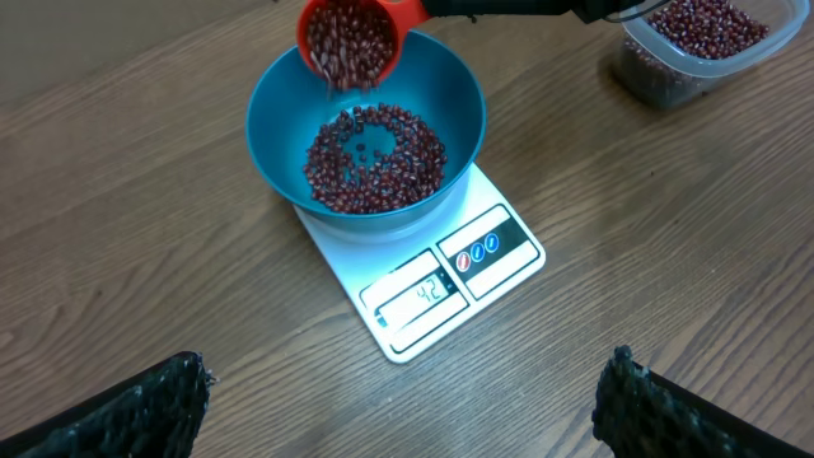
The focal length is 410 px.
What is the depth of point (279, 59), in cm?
30.6
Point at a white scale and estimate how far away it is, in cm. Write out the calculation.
Position in the image: (425, 272)
Edge pixels: (344, 289), (499, 191)
Size in the image = sqrt((499 - 344)**2 + (289 - 191)**2) = 183 px
Real size ~ 15.3 cm
Depth = focal length * real size / size in the image = 410 * 15.3 / 183 = 34.3 cm
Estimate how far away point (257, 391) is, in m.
0.311
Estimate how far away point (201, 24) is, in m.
0.477
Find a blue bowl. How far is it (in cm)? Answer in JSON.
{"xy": [430, 87], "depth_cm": 34.5}
